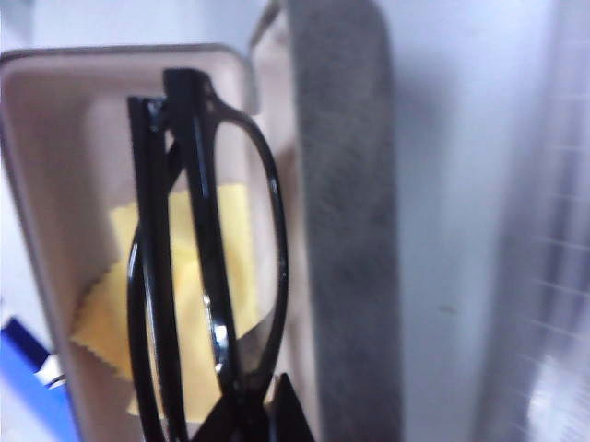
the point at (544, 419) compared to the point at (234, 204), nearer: point at (544, 419)
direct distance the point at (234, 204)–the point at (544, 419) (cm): 10.4
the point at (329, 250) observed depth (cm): 12.9
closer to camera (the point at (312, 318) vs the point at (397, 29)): point at (397, 29)
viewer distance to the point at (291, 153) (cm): 12.6
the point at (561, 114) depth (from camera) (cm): 8.8
